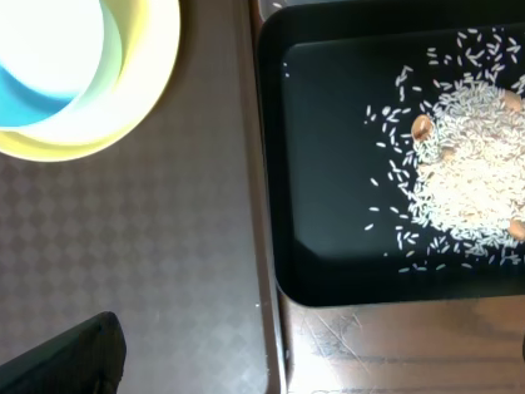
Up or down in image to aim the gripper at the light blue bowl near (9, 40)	up
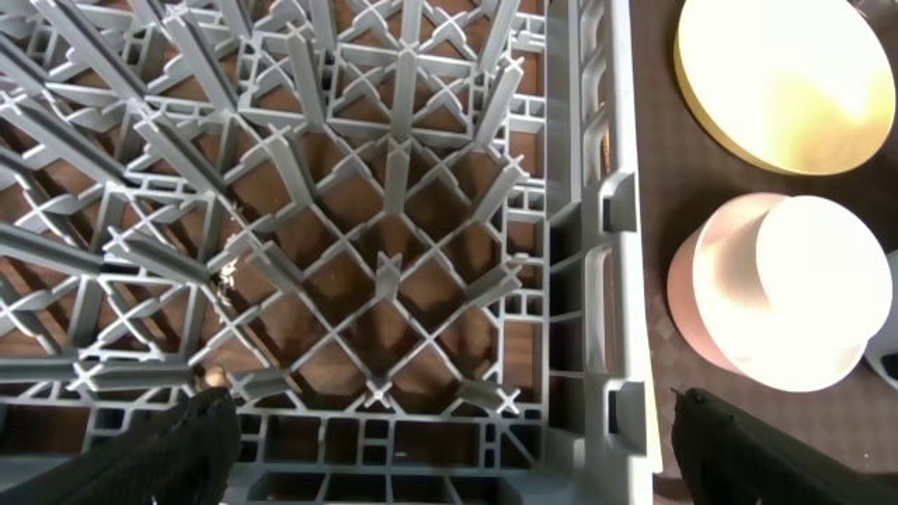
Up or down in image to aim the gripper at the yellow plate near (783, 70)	up
